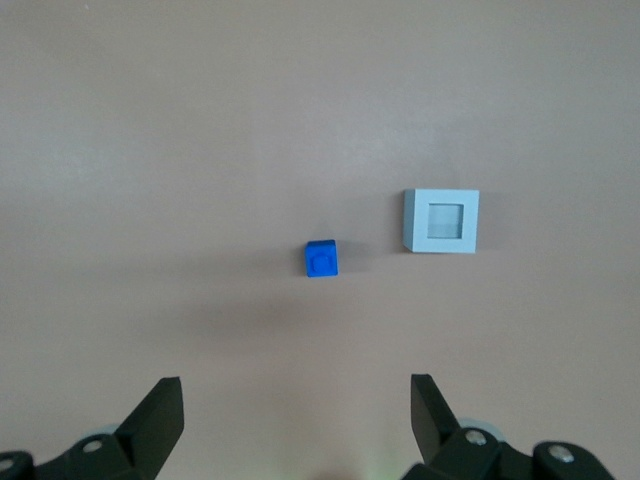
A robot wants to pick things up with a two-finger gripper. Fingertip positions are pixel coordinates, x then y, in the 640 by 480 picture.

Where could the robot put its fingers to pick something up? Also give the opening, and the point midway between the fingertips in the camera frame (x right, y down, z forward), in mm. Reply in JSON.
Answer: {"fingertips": [[300, 260], [344, 256]], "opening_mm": 66, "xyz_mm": [-3, 27, 587]}

